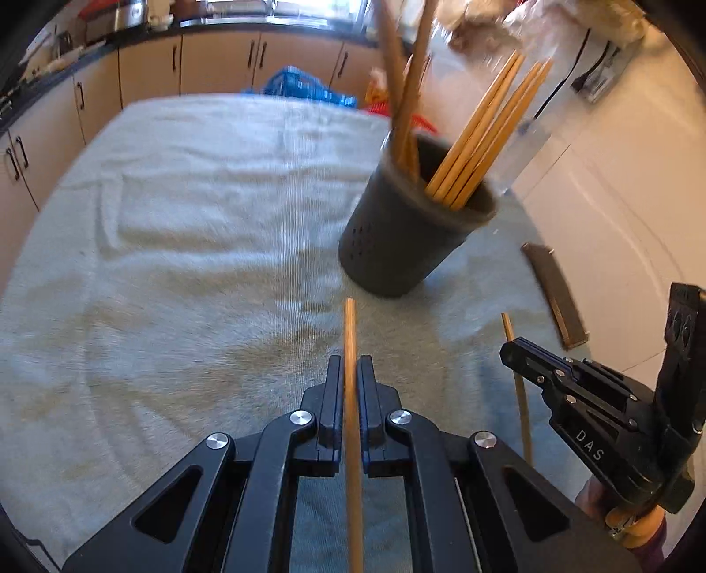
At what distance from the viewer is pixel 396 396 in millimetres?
93

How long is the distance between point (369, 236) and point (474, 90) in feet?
2.775

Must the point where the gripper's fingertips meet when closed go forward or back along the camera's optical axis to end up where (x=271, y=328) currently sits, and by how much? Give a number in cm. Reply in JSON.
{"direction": "forward", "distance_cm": 3.9}

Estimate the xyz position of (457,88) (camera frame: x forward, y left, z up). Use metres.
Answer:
(0.688, -0.367, 0.712)

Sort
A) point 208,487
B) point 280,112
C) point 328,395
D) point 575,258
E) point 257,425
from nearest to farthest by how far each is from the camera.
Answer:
point 208,487 → point 328,395 → point 257,425 → point 280,112 → point 575,258

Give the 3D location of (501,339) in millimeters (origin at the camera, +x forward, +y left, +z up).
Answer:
(230, -144, -43)

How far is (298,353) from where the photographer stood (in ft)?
0.550

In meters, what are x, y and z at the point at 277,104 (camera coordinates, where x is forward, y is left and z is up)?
(0.329, 0.113, 0.289)

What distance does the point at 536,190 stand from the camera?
49.2cm

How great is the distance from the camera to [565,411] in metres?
0.094

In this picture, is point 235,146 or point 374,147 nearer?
point 235,146

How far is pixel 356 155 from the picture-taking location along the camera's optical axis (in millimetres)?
305

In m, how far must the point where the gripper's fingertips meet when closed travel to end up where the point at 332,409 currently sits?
0.047

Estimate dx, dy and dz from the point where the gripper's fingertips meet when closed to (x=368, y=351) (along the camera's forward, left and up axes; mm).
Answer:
(53, -12, -5)

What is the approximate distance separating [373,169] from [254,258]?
0.621 ft

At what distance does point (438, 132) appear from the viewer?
0.822 metres

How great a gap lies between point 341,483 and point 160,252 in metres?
0.203

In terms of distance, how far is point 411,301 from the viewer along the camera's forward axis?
0.714 feet

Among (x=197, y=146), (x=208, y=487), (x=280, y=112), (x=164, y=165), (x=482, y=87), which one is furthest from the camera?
(x=482, y=87)

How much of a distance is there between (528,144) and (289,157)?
14.00 inches

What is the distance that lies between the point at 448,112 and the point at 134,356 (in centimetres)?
104.5

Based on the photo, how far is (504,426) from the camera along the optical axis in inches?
7.27

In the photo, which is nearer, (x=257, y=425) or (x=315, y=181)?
(x=257, y=425)

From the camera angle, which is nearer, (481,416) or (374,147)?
(481,416)

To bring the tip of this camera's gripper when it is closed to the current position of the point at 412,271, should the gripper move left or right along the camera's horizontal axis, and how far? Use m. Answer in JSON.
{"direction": "right", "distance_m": 0.043}

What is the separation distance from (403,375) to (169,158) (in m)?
0.309

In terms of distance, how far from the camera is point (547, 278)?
0.307 metres
